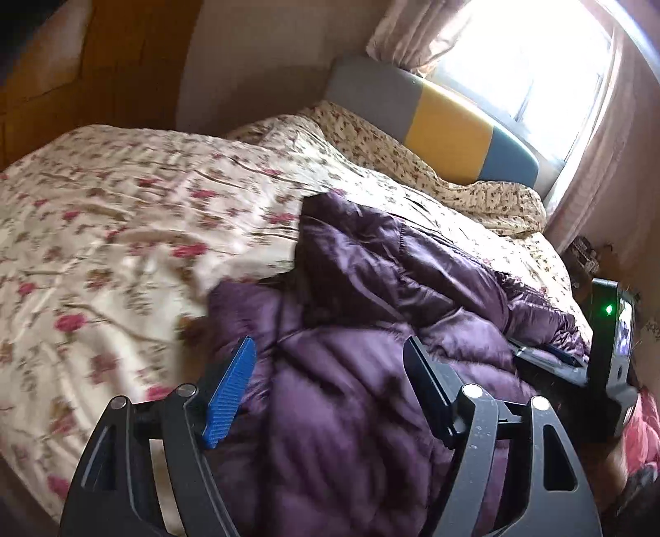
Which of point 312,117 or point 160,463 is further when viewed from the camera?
point 312,117

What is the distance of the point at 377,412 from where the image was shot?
10.0 cm

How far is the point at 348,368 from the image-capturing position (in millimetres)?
115

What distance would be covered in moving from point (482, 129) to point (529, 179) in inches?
15.35

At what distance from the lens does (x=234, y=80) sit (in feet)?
3.386

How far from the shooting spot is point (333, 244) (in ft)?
0.511

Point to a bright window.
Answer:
(528,62)

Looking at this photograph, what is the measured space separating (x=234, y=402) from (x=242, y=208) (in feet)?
0.759

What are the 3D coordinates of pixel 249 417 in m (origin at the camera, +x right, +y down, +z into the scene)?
(-0.034, 0.060, 0.093)

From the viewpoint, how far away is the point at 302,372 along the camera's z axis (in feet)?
0.365

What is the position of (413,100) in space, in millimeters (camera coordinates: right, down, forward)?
(332, -710, 813)

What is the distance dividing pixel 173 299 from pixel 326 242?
0.381 ft

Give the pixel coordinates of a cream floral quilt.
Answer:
[124,207]

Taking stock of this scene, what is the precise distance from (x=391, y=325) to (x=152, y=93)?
1.571 metres

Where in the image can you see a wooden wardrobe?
(83, 62)

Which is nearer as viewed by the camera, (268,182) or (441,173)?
(268,182)

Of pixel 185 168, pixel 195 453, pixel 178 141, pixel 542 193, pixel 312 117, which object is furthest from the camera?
pixel 542 193

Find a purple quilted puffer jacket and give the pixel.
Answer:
(371, 269)

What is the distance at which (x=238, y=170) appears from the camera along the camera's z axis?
0.317 m

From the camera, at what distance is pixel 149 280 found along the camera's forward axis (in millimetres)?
160

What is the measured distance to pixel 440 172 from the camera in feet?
3.050
